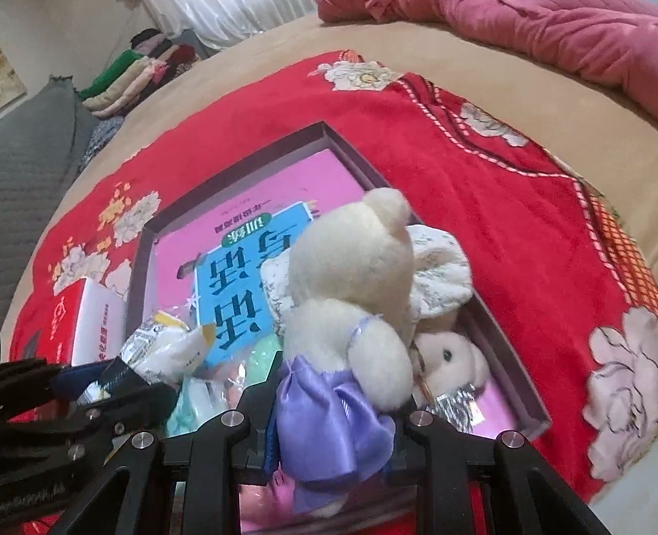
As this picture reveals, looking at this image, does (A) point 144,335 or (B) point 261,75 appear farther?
(B) point 261,75

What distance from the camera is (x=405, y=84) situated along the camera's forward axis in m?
0.307

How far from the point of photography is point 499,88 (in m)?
0.294

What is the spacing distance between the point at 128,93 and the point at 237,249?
1.841 m

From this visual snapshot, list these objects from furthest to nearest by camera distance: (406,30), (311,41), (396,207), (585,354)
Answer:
(311,41) > (406,30) > (585,354) > (396,207)

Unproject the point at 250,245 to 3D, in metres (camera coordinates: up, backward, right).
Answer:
(0.018, -0.246, -0.065)

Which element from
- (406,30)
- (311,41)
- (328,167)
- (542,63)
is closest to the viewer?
(328,167)

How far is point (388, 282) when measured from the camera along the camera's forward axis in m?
0.087

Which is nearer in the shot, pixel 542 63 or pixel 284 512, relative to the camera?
pixel 284 512

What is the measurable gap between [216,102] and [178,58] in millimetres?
1871

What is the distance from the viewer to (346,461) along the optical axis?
0.062 metres

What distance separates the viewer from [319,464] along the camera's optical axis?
0.209ft

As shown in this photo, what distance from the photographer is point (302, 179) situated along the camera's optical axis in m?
0.273

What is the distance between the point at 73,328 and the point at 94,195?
0.558m

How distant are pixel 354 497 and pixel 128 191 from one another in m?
0.570

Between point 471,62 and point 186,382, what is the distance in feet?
1.750

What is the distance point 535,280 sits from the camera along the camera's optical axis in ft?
0.479

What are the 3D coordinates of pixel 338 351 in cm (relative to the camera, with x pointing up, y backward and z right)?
(-2.3, -8.2, 0.3)

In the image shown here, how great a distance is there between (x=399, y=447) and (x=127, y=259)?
0.374 m

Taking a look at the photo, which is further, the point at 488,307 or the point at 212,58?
the point at 212,58

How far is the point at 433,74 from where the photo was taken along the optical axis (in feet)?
1.179

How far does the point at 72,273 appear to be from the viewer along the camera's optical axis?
1.309 feet

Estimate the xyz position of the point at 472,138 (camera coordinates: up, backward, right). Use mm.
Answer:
(115, -230, 126)
